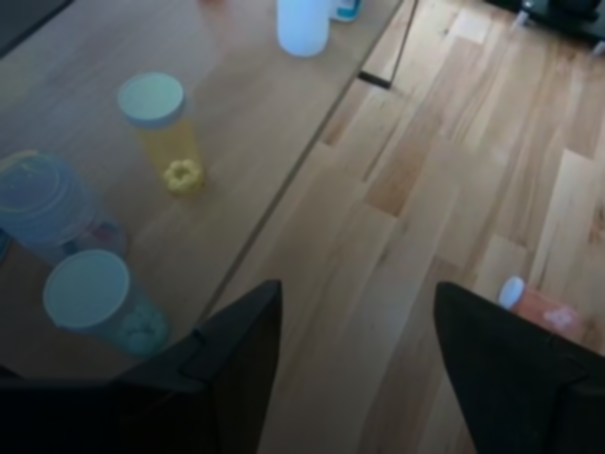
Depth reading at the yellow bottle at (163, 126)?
17.4 cm
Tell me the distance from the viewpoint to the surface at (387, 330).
33.7 cm
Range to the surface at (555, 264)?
36.7 cm
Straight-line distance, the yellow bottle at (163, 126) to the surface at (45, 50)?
15.7 cm
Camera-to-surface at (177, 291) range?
19.7 cm
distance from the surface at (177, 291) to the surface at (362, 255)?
20.5 cm
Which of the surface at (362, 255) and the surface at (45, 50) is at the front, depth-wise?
the surface at (45, 50)
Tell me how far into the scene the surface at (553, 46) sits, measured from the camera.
50.5 cm
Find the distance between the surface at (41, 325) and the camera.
18.9 cm
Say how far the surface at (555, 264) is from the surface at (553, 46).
31.3 cm
